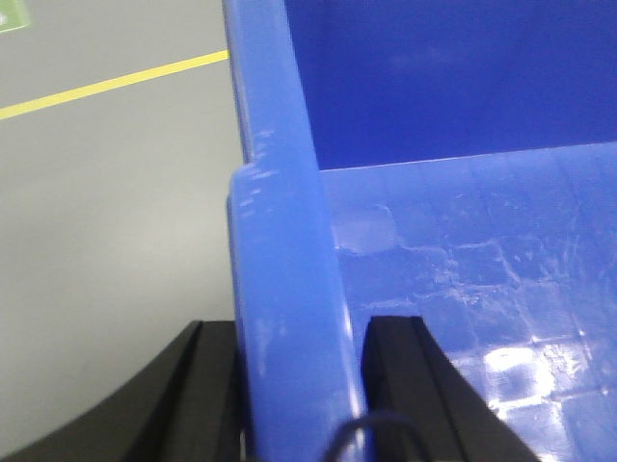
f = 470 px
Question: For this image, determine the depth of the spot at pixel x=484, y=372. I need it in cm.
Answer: 26.5

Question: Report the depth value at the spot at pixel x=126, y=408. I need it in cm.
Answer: 7.6

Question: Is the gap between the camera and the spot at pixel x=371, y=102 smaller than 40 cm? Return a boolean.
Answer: True

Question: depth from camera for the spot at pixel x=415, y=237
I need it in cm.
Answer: 29.9

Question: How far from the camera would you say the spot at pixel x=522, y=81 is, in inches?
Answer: 10.5

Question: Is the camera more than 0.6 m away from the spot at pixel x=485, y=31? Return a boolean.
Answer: False

